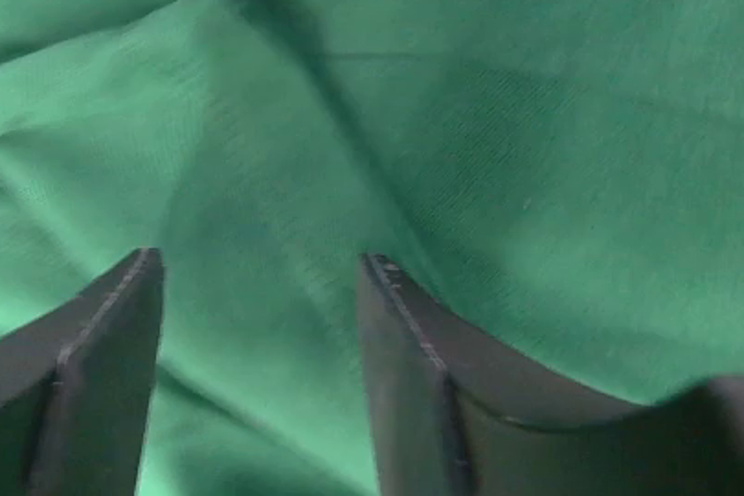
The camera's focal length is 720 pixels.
What's the approach distance from the fingertips to the cloth seen at (489, 13)?
0.026 m
Sideways move to line up with the cloth seen at (489, 13), please.
0.043 m to the right
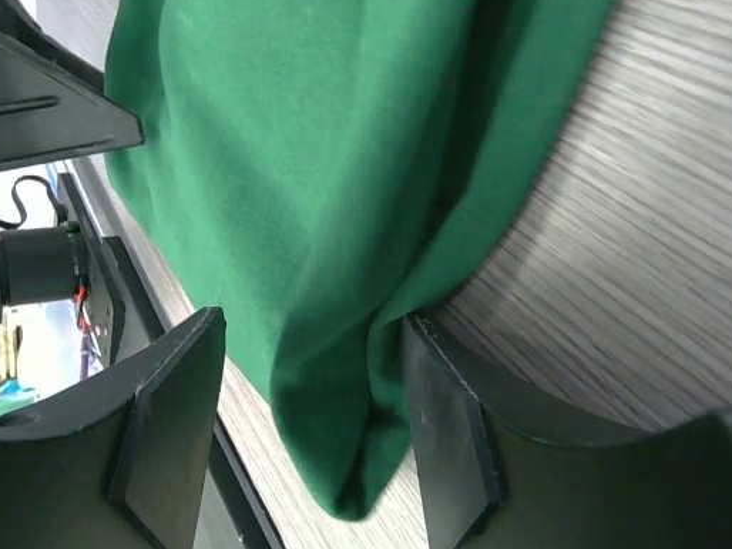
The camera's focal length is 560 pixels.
What's the approach distance from the fingertips to the green cloth seen at (314, 77)?
0.057 m
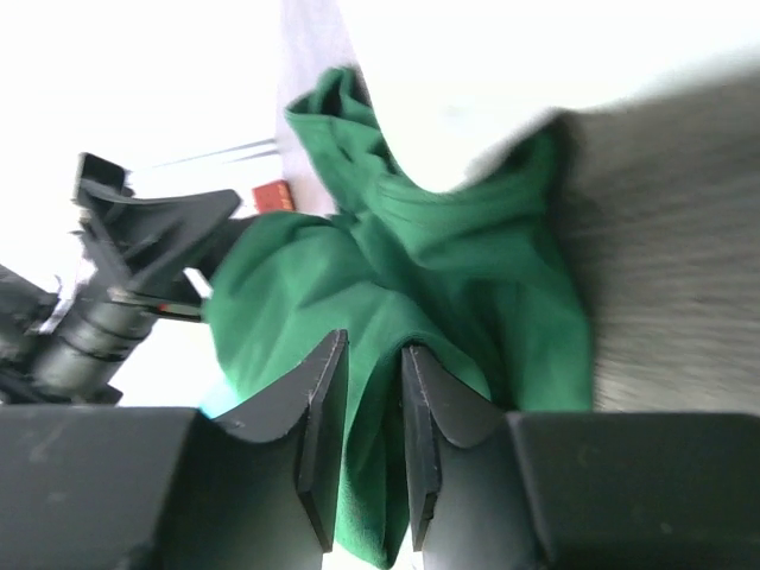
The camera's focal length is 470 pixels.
What's the approach distance from the fingertips to the green cloth seen at (453, 252)?
0.019 m
